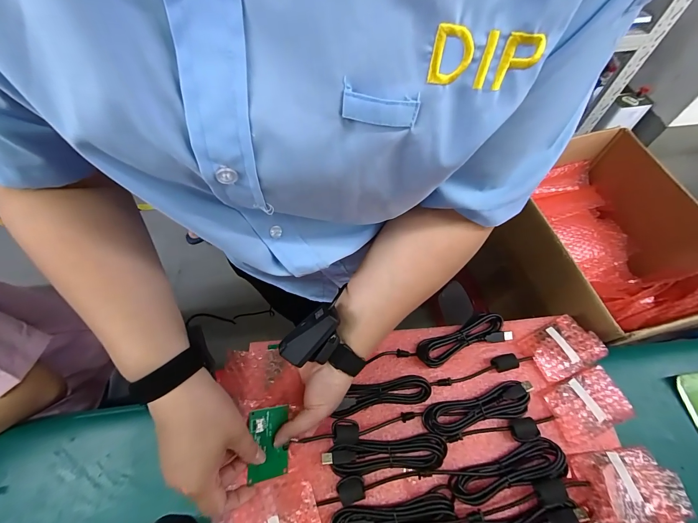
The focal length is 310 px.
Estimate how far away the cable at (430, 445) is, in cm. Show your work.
Opposite edges: (333, 440), (539, 438)
Real size ~ 26.4 cm
Apparent size = sqrt((539 - 333)**2 + (440 - 438)**2) = 206 px
Depth = focal length * real size / apparent size = 310 * 26.4 / 206 = 39.7 cm
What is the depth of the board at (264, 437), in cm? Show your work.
Opposite edges: (268, 407), (267, 479)
Real size ~ 8.0 cm
Apparent size = sqrt((268 - 267)**2 + (479 - 407)**2) = 72 px
Depth = focal length * real size / apparent size = 310 * 8.0 / 72 = 34.4 cm
